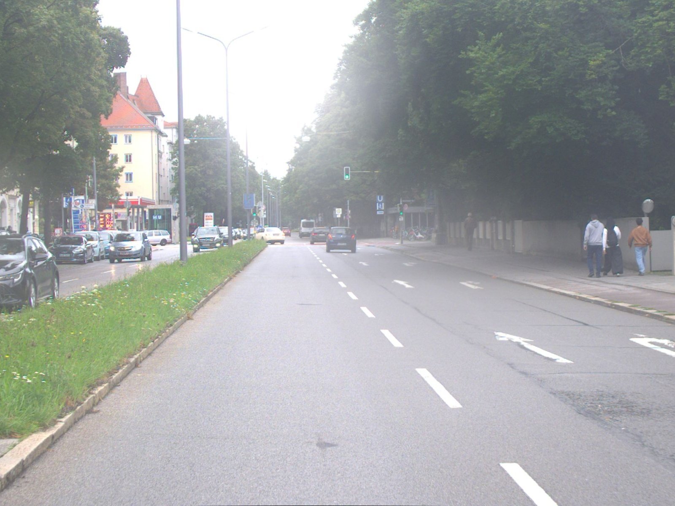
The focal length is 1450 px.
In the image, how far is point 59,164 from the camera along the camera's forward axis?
223 ft

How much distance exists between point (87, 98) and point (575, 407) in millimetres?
46946

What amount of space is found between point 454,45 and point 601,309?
2089cm

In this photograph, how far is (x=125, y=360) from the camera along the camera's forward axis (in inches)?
553

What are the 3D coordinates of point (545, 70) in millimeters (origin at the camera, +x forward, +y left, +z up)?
(41621, -5970, 5202)

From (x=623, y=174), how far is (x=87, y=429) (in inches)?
1420

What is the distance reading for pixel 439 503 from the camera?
800 centimetres

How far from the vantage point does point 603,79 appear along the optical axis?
132 ft

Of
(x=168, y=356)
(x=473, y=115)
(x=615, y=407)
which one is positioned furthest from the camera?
(x=473, y=115)

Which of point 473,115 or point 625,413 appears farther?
point 473,115

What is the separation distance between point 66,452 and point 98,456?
26 centimetres

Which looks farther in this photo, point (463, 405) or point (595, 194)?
point (595, 194)

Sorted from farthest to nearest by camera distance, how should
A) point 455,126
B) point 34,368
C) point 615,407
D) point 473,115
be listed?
1. point 455,126
2. point 473,115
3. point 615,407
4. point 34,368

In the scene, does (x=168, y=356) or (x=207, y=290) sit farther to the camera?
(x=207, y=290)

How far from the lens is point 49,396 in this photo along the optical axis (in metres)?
10.3

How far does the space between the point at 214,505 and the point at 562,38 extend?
35.7 m

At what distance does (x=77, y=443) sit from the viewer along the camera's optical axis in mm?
10224

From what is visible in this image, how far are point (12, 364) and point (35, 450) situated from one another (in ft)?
6.50

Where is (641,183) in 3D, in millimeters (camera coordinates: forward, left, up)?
(44164, -9244, 2095)

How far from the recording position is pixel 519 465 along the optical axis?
9.34 meters

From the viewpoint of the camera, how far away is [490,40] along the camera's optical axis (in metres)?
46.0

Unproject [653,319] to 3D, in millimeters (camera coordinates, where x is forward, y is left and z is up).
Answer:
(24772, -5383, -1125)

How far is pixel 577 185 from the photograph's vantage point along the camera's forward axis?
56819 mm
